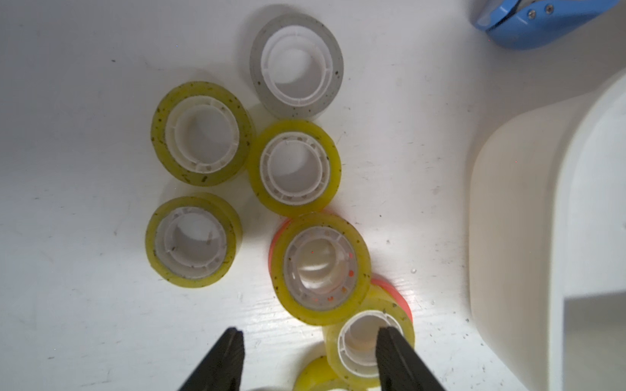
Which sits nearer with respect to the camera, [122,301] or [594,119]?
[594,119]

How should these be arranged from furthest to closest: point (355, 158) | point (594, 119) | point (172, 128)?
1. point (355, 158)
2. point (172, 128)
3. point (594, 119)

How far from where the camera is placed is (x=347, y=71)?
0.477 feet

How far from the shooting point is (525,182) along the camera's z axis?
11.1cm

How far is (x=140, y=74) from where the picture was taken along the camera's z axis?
0.136 meters

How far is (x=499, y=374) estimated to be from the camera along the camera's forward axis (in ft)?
0.572

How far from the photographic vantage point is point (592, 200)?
16.4cm

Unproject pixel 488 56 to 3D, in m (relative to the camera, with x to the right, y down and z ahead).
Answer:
(0.104, -0.077, 0.150)

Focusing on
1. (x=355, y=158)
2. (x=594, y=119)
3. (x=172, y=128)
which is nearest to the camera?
(x=594, y=119)

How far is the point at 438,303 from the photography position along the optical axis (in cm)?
16.5

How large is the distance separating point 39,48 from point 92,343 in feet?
0.503

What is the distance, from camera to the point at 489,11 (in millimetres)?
134

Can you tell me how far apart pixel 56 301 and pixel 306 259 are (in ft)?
0.469

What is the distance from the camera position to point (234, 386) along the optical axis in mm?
85

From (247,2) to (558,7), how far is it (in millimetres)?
160

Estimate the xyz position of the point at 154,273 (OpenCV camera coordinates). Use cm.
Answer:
(-9.2, 4.2, 14.8)

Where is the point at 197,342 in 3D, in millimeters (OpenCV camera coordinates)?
(-70, 83, 154)

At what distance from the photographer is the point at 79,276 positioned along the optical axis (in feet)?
0.475

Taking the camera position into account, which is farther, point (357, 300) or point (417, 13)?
point (417, 13)

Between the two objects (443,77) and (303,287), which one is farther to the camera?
(443,77)

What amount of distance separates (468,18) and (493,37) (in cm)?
1.7

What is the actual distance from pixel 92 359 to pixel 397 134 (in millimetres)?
218

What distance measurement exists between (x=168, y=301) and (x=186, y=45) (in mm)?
136
